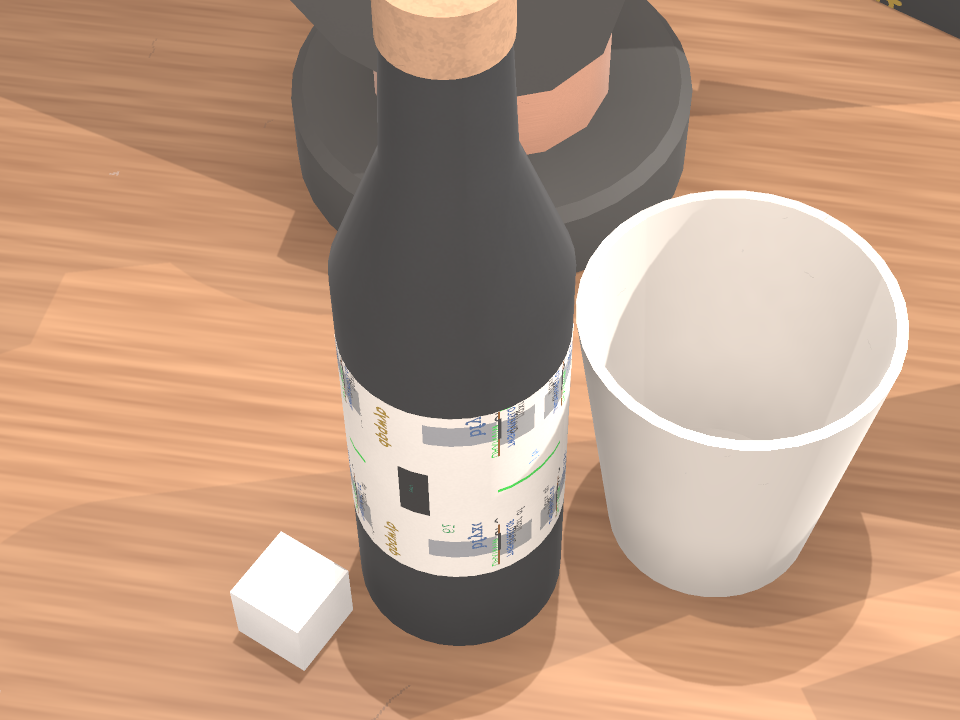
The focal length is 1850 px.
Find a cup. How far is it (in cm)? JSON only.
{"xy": [734, 364], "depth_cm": 56.0}
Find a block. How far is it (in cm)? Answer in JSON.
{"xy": [292, 600], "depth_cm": 52.2}
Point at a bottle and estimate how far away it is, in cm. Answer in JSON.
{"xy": [454, 334], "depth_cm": 42.5}
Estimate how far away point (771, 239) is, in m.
0.522
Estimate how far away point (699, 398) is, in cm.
57.1
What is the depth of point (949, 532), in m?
0.562
